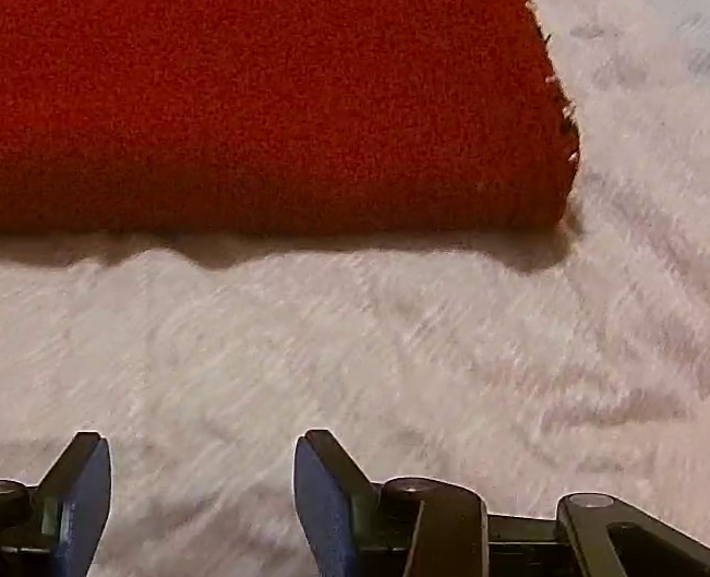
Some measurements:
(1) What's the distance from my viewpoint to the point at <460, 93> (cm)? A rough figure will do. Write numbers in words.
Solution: Thirty centimetres.
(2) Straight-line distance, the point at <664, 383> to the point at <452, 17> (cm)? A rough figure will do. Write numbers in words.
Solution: Eighteen centimetres.
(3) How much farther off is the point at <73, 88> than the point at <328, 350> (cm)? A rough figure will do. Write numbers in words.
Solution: Six centimetres.
